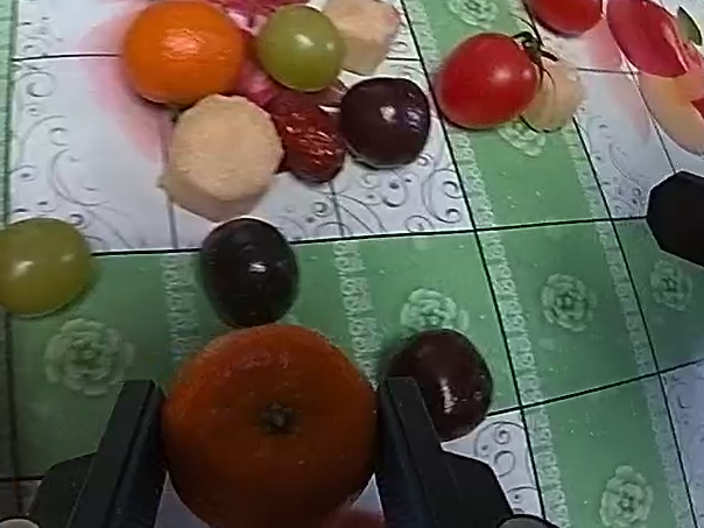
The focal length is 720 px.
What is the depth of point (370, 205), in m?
0.216
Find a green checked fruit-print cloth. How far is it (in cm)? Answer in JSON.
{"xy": [537, 289], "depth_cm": 21.7}
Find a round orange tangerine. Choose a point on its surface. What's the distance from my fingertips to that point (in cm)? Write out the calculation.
Where the fingertips would meet: pixel (265, 401), depth ≈ 13.1 cm
Round orange tangerine: pixel (269, 435), depth ≈ 10.2 cm
Ahead = object depth - fingertip depth = 10.2 - 13.1 = -2.9 cm
Right of the fingertips ≈ 0.1 cm
Down from the fingertips ≈ -0.2 cm
Straight-line distance = sqrt(ahead^2 + right^2 + down^2) = sqrt((-2.9)^2 + 0.1^2 + (-0.2)^2) = 2.9 cm
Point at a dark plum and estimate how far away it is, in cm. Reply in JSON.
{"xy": [444, 382], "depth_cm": 17.2}
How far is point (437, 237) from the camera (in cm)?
21.7
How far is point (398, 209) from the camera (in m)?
0.218
